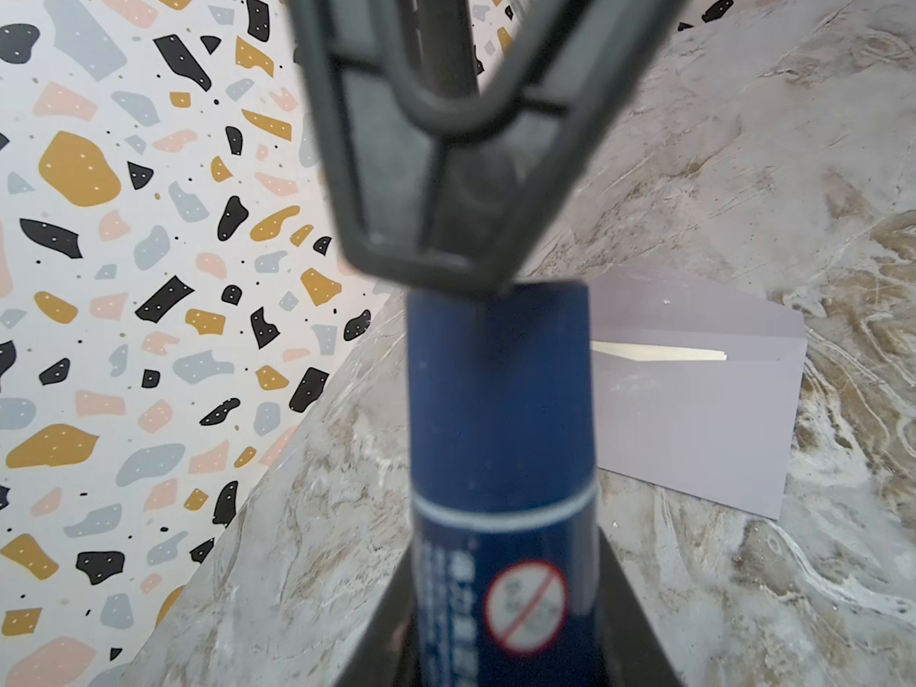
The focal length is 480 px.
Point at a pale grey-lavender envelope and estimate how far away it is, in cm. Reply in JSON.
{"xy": [698, 419], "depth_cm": 31.7}
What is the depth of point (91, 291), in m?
0.48
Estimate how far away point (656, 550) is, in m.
0.28
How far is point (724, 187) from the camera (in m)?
0.43
